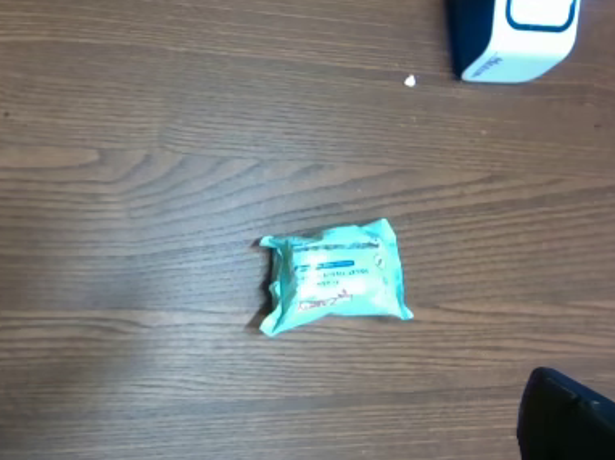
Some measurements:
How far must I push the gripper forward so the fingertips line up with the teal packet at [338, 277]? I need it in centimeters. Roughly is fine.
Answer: Approx. 26 centimeters
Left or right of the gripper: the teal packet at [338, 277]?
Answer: Right
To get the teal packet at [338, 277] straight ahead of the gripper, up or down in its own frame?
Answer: Down
